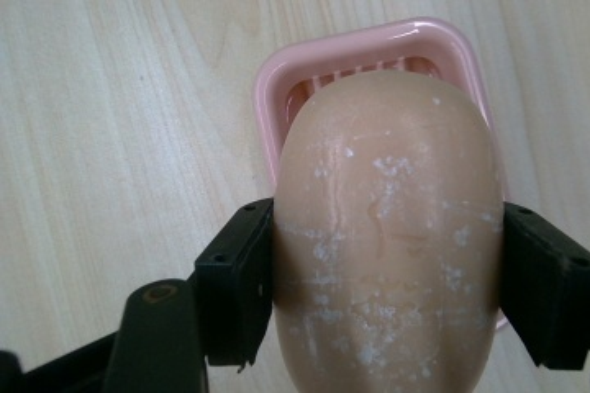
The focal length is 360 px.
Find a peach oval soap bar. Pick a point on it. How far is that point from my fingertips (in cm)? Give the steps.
Where the fingertips would meet: pixel (374, 223), depth ≈ 11.2 cm
Peach oval soap bar: pixel (387, 241), depth ≈ 7.2 cm
Forward = object depth − fingertip depth = 7.2 − 11.2 = -4.0 cm
Right of the fingertips ≈ -0.1 cm
Down from the fingertips ≈ 0.1 cm
Distance = √(forward² + right² + down²) = √((-4.0)² + (-0.1)² + 0.1²) = 4.0 cm
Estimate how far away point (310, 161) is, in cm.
7.6
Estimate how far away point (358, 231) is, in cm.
7.2
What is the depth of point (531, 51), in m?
0.161
